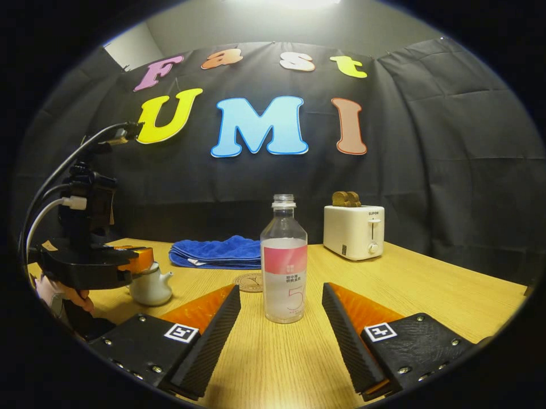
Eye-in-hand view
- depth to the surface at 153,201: 61.8 cm.
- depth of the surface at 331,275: 36.6 cm.
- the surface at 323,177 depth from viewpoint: 63.3 cm.
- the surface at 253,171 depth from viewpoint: 62.1 cm.
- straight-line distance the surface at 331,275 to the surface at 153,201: 68.4 cm.
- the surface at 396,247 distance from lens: 52.1 cm.
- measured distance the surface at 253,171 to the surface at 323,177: 25.1 cm.
